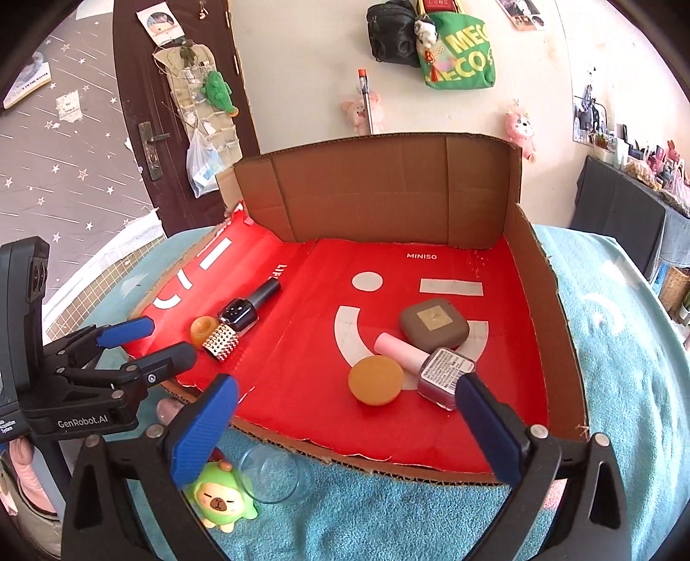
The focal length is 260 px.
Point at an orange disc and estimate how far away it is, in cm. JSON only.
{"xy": [374, 380], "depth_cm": 17.2}
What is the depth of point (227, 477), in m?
0.118
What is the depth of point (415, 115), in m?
1.006
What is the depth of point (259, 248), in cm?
35.0
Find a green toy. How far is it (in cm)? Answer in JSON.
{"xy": [216, 491], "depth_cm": 10.9}
